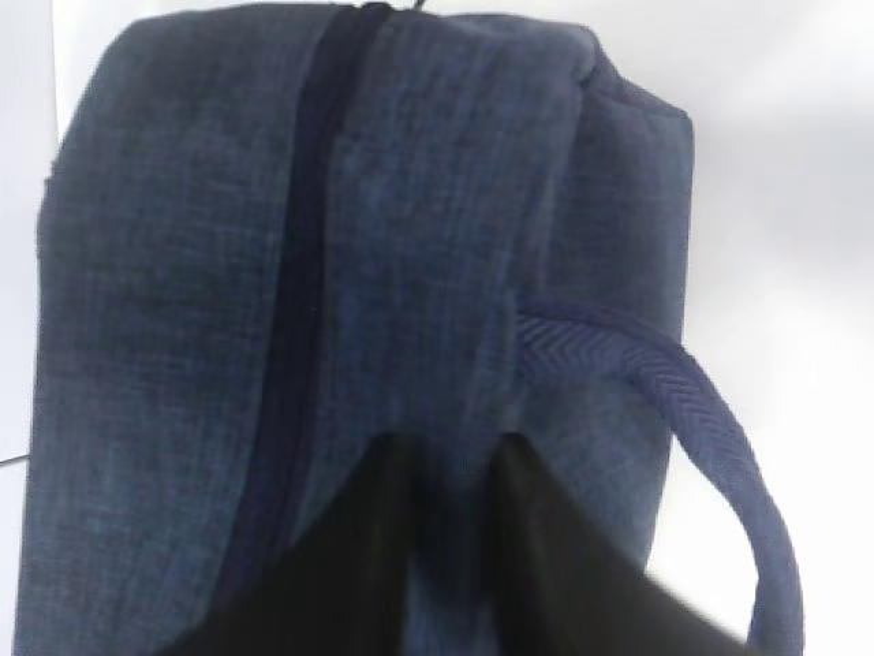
If the hand keeps moving straight where it points, how far until the fingertips are level with the zipper at (297, 272)? -> 0.3 inches along the approach axis.
To center the zipper at (297, 272) on the gripper's axis, what sideways and vertical motion is required? -> Move 1.1 inches to the left and 1.5 inches up to align with the zipper at (297, 272).
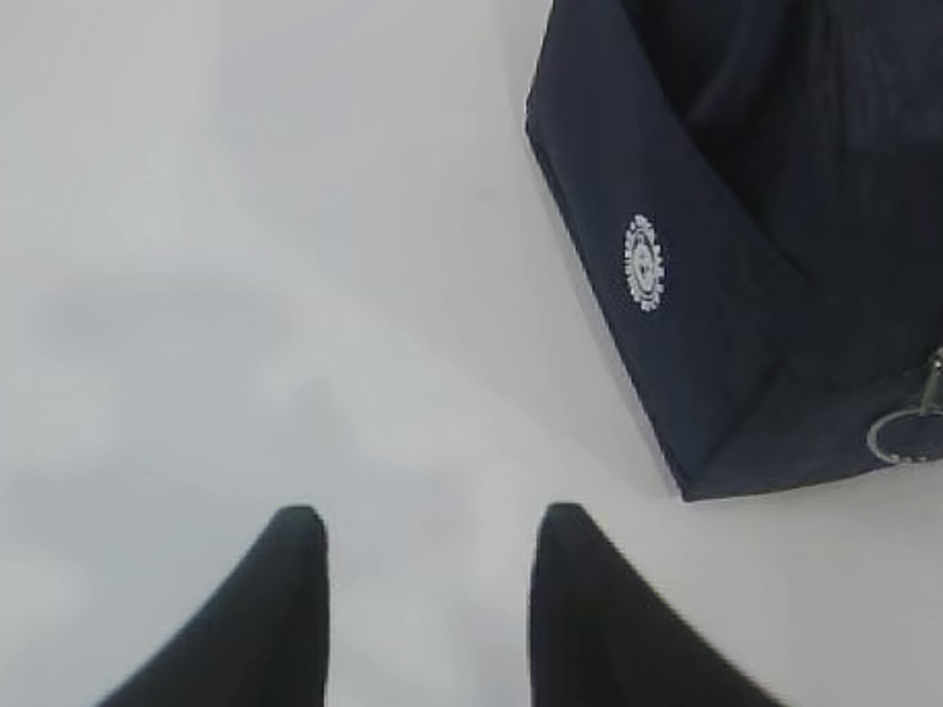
If the hand keeps moving straight where it points, how far until the fingertips are level with the bag at (822, 159)? -> 5.6 inches along the approach axis.
To center the bag at (822, 159) on the gripper's axis, what sideways and vertical motion is required? -> Move 3.7 inches to the right and 0.8 inches up to align with the bag at (822, 159).
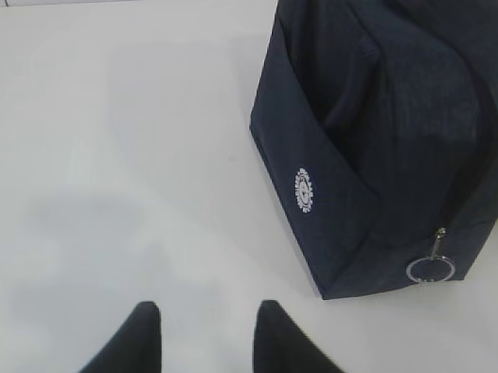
If the hand keeps moving straight where it points, how far until the fingertips are level with the bag at (387, 142)? -> 5.6 inches along the approach axis.
To center the bag at (387, 142) on the gripper's axis, what sideways and vertical motion is required? -> Move 3.7 inches to the right and 0.9 inches up to align with the bag at (387, 142).
